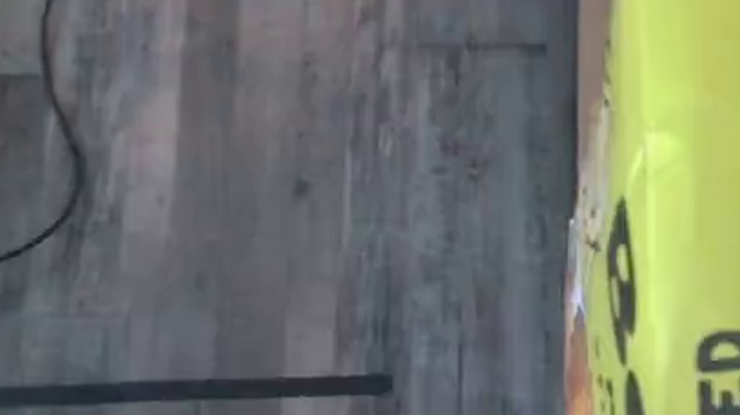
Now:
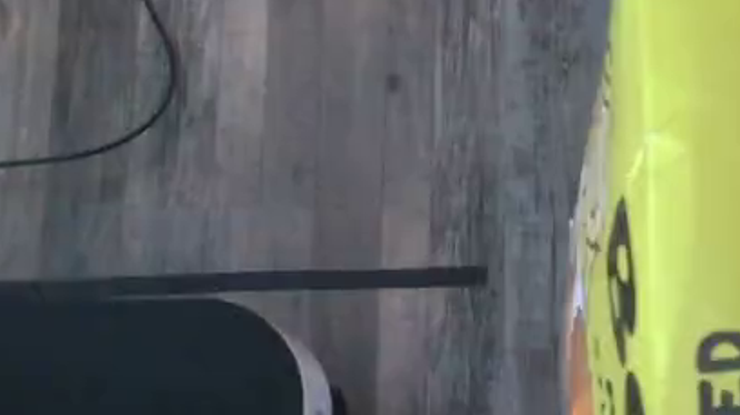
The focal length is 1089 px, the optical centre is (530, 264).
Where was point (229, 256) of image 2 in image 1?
[129, 365]
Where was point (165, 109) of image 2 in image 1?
[70, 214]
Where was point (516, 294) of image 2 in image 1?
[420, 404]
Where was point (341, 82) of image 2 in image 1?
[250, 188]
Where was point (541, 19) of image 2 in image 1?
[452, 125]
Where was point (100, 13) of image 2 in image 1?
[9, 119]
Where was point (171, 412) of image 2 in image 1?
out of view
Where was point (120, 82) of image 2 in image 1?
[25, 188]
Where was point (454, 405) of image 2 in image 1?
out of view
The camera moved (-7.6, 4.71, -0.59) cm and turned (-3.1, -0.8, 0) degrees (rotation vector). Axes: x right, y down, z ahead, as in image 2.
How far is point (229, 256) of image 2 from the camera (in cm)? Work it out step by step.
Same point in image 1: (129, 365)
Lens distortion: small
Corrected for the turn = (129, 365) rotated by (3.1, 0.8, 0) degrees = (148, 305)
Disparity in x = 148 - 229 = -81 px
Pixels from centre = 148 - 530 = -382 px
Depth = (focal length · move right - pixels from centre · move ahead) / disparity = (1089 · (-7.6) - (-382) · (-0.59)) / (-81) = (-8276.4 - 225.38) / (-81) = -8501.78 / (-81) = 105.0 cm
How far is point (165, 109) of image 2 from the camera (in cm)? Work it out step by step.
Same point in image 1: (70, 214)
Lens distortion: small
Corrected for the turn = (70, 214) rotated by (3.1, 0.8, 0) degrees = (86, 155)
Disparity in x = 86 - 165 = -79 px
Pixels from centre = 86 - 530 = -444 px
Depth = (focal length · move right - pixels from centre · move ahead) / disparity = (1089 · (-7.6) - (-444) · (-0.59)) / (-79) = (-8276.4 - 261.96) / (-79) = -8538.36 / (-79) = 108.1 cm
